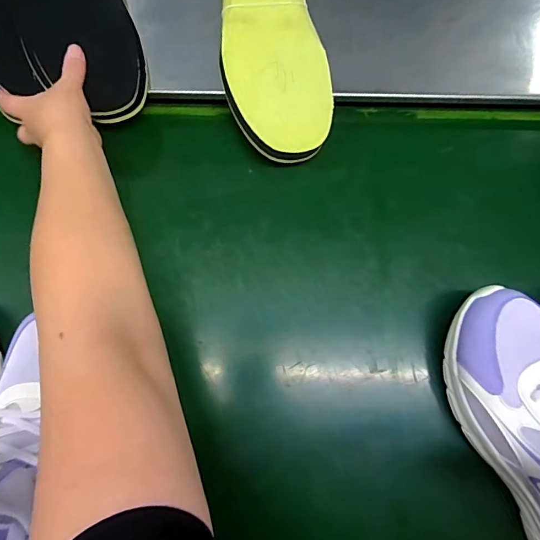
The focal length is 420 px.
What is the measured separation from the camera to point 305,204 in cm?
44.5

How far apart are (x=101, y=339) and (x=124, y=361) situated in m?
0.016

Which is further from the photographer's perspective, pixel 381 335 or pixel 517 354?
pixel 381 335

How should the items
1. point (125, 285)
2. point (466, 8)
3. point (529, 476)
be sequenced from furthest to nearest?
1. point (466, 8)
2. point (529, 476)
3. point (125, 285)

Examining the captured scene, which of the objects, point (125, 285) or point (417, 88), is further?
point (417, 88)

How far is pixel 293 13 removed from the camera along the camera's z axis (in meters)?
0.440

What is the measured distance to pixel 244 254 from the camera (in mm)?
432

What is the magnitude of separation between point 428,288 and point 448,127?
7.19 inches

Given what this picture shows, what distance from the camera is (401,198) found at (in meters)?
0.466

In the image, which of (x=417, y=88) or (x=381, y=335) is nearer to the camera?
(x=381, y=335)

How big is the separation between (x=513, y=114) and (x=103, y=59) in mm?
449

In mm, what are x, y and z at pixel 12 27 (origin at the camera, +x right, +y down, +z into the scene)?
(-265, -249, 394)

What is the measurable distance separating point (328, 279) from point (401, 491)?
0.643ft

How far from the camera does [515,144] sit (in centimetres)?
49.4

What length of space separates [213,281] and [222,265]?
1.9 cm

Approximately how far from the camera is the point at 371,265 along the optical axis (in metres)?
0.441

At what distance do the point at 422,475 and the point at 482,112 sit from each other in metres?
0.381

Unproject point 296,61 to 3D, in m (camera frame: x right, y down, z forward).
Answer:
(0.027, -0.218, 0.433)

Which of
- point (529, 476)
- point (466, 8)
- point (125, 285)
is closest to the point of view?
point (125, 285)

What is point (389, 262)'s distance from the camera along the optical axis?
0.446 metres

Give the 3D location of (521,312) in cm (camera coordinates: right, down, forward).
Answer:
(21.1, 3.4, 38.5)

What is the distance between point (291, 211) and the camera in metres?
0.444

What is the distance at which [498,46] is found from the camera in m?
0.505
